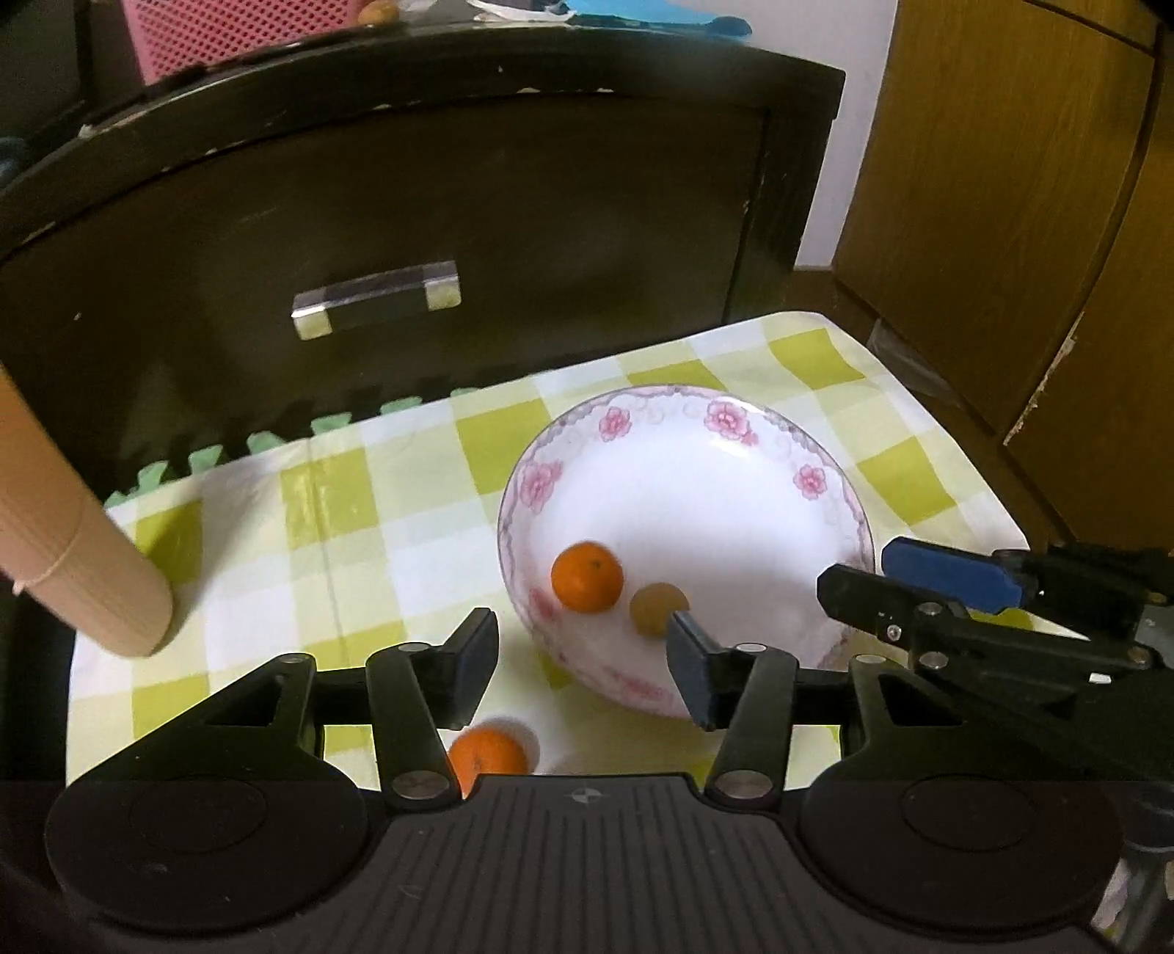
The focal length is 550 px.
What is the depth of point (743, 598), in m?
0.257
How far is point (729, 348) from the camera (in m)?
0.361
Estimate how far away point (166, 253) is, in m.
0.196
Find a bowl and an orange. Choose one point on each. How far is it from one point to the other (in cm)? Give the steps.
Bowl: at (706, 494), depth ≈ 29.1 cm
Orange: at (585, 574), depth ≈ 23.4 cm
Gap across the image ≈ 7.4 cm
Depth gap = 29.1 - 23.4 = 5.7 cm
Total distance = √(gap across the image² + depth gap²) = √(7.4² + 5.7²) = 9.3 cm
